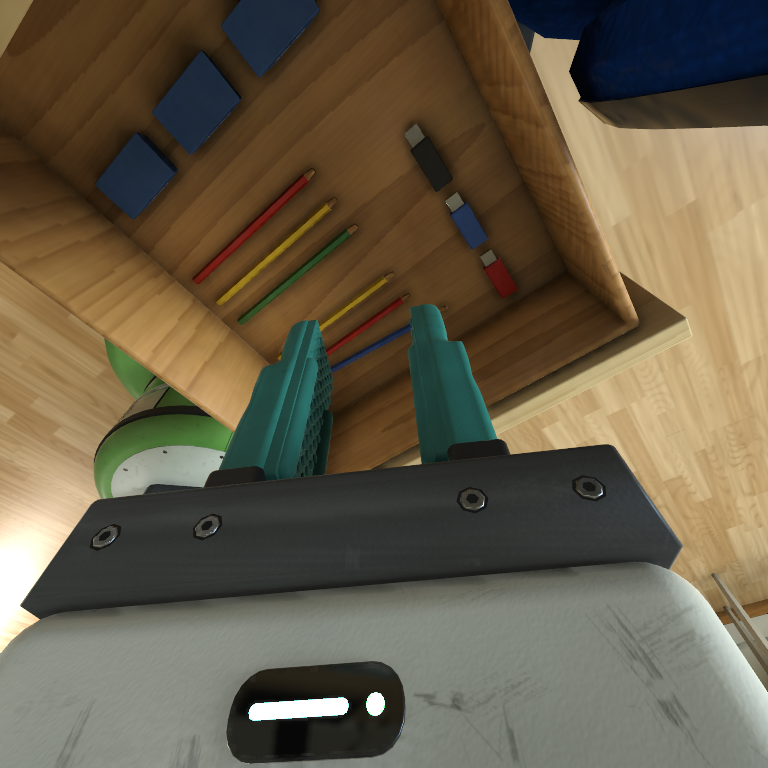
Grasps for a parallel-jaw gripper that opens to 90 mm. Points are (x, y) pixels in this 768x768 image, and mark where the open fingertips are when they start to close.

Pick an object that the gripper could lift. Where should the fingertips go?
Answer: [[168, 67], [232, 140]]

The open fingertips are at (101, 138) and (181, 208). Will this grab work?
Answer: Yes

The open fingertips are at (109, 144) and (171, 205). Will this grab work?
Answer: Yes

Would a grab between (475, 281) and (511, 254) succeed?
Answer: Yes

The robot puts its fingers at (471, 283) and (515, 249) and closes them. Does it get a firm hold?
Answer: Yes

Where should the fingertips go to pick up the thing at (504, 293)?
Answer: [[481, 281], [512, 262]]

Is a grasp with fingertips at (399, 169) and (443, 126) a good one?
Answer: Yes

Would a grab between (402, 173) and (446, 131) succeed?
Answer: Yes

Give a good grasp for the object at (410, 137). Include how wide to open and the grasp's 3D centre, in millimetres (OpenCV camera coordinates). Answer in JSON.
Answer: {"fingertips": [[407, 174], [447, 140]], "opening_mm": 40, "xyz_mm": [36, -189, 323]}

